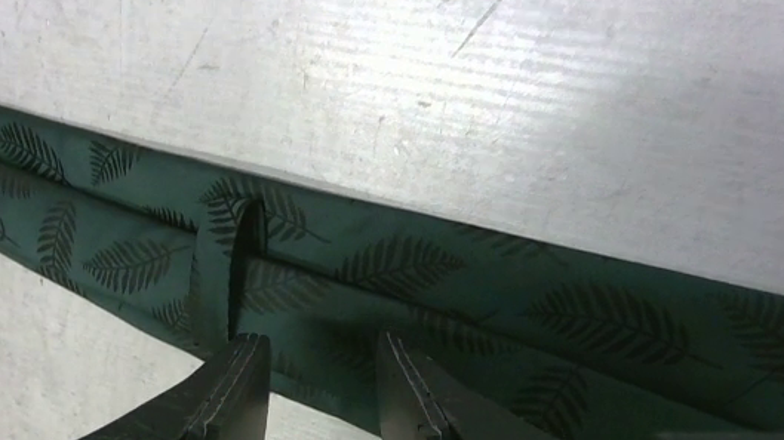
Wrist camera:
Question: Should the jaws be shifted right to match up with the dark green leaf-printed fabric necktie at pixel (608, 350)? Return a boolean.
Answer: True

